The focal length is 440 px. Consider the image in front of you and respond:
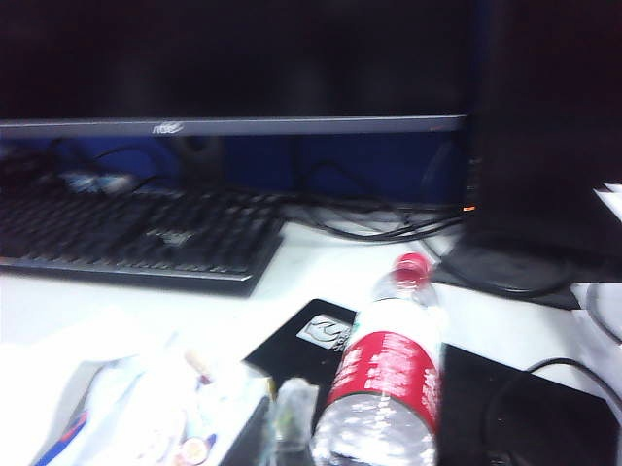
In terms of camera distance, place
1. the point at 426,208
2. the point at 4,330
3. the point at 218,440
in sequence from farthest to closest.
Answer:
the point at 426,208
the point at 4,330
the point at 218,440

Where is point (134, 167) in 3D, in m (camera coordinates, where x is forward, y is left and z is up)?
(0.655, 0.269, 0.095)

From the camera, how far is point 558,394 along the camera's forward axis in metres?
0.30

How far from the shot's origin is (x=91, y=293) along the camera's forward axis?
441 millimetres

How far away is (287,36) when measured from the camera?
0.42 m

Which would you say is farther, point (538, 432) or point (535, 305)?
point (535, 305)

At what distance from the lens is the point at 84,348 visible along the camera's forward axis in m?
0.37

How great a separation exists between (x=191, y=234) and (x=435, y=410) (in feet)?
0.98

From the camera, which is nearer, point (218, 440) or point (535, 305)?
point (218, 440)

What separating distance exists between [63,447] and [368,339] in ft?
0.56

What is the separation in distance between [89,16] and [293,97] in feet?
0.69

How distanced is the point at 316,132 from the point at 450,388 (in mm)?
273

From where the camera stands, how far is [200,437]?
21.7 cm

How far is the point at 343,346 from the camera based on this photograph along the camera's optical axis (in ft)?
1.17

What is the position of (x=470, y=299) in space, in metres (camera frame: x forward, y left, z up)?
(0.408, -0.142, -0.063)

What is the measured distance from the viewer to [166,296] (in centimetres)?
43.0

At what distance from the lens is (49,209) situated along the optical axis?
20.66 inches

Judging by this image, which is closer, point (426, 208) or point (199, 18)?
point (199, 18)

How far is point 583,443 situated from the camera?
0.889 feet

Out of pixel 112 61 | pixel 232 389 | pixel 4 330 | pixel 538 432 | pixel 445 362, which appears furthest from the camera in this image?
pixel 112 61

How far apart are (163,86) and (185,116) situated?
34 mm

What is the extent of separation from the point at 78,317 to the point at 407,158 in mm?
404

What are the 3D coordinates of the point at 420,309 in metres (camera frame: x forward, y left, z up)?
(0.304, -0.071, -0.053)
